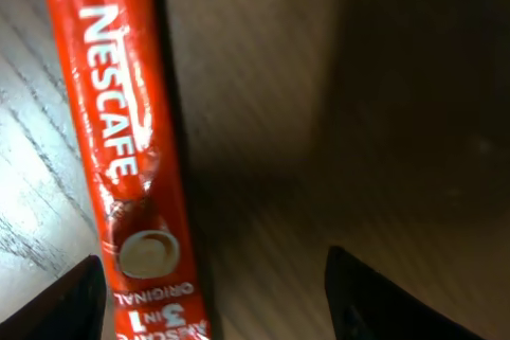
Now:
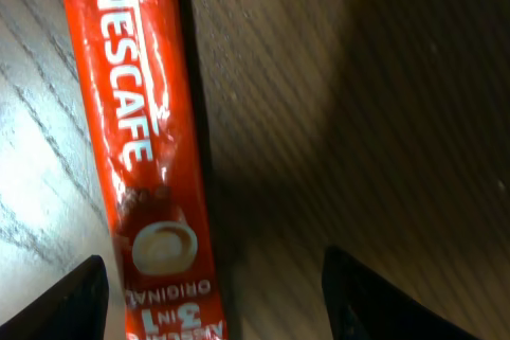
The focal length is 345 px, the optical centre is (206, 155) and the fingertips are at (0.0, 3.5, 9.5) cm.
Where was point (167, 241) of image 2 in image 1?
[152, 247]
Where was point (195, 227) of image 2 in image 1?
[176, 234]
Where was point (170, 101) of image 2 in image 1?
[152, 121]
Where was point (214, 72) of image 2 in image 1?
[192, 93]
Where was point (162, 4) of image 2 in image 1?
[143, 34]
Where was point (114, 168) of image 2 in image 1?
[102, 182]
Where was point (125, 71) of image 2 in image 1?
[110, 96]
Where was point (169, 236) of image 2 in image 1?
[153, 243]
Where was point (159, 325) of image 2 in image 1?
[146, 325]
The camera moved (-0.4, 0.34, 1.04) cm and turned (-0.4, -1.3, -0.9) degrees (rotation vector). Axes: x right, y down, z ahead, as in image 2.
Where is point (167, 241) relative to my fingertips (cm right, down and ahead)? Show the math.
In image 1: (152, 247)
Lens distortion: small
Corrected for the turn = (152, 247) rotated by (0.4, 1.3, 0.9) degrees = (159, 243)
Disparity in x = 159 − 167 = -8 px, too small to triangulate
Depth by eye ≈ 9.3 cm
Right of the camera = (x − centre x) × depth ÷ focal length = (167 − 206) × 9.3 ÷ 345 = -1.1 cm
Down from the camera = (y − centre y) × depth ÷ focal length = (241 − 155) × 9.3 ÷ 345 = 2.3 cm
From the fingertips = (right, down, depth) − fingertips = (-1.1, 2.3, 9.3) − (0.0, 3.5, 9.5) = (-1.1, -1.2, -0.2) cm
Between the fingers? maybe
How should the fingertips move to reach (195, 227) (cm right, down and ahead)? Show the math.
In image 1: (176, 234)
Lens distortion: small
Corrected for the turn = (176, 234) rotated by (0.4, 1.3, 0.9) degrees = (183, 231)
Disparity in x = 183 − 195 = -12 px
Pixels from centre = 183 − 206 = -23 px
Depth = (focal length × move right − pixels from centre × move ahead) ÷ disparity = (345 × (-0.4) − (-23) × 1.04) ÷ (-12) = (-138 − (-23.92)) ÷ (-12) = -114.08 ÷ (-12) = 9.5 cm
Right of the camera = (x − centre x) × depth ÷ focal length = (195 − 206) × 9.5 ÷ 345 = -0.3 cm
Down from the camera = (y − centre y) × depth ÷ focal length = (227 − 155) × 9.5 ÷ 345 = 2.0 cm
From the fingertips = (right, down, depth) − fingertips = (-0.3, 2.0, 9.5) − (0.0, 3.5, 9.5) = (-0.3, -1.5, 0.0) cm
Between the fingers? maybe
